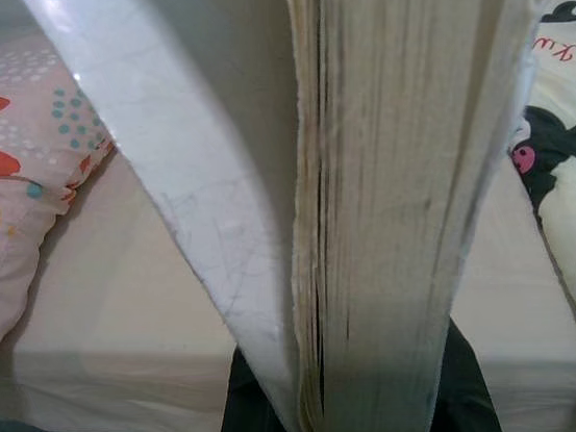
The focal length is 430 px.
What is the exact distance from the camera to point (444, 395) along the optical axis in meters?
0.07

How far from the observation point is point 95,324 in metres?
0.52

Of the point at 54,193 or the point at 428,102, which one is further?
the point at 54,193

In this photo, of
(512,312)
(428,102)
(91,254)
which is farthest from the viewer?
(91,254)

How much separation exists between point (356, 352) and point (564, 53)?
2.707ft

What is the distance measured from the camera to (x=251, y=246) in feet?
0.20

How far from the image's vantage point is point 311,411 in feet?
0.21

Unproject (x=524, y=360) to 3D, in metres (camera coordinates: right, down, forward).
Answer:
(0.247, 0.151, 0.444)

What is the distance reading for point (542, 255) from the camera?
517 mm

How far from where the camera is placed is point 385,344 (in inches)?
2.39

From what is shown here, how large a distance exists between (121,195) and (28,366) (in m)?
0.26

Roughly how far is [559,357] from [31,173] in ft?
2.14

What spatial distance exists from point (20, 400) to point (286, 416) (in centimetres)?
64.3

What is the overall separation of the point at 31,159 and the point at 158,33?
595mm

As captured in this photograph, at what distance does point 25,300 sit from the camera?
1.774ft

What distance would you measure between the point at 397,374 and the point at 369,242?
21 millimetres

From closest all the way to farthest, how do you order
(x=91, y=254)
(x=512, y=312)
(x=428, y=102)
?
(x=428, y=102), (x=512, y=312), (x=91, y=254)

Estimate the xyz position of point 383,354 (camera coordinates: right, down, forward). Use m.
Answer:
(0.014, 0.020, 0.061)

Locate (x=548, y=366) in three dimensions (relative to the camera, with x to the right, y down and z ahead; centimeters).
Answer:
(27.0, 15.7, 44.0)

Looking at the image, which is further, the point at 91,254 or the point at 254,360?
the point at 91,254

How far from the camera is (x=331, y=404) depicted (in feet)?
0.21

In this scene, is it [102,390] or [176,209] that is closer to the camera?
[176,209]

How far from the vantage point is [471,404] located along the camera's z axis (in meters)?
0.06
